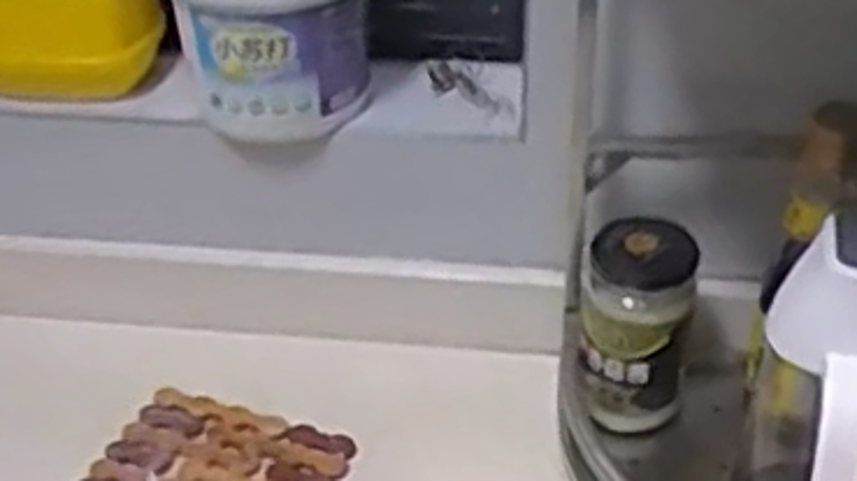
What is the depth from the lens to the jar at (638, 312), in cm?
78.2
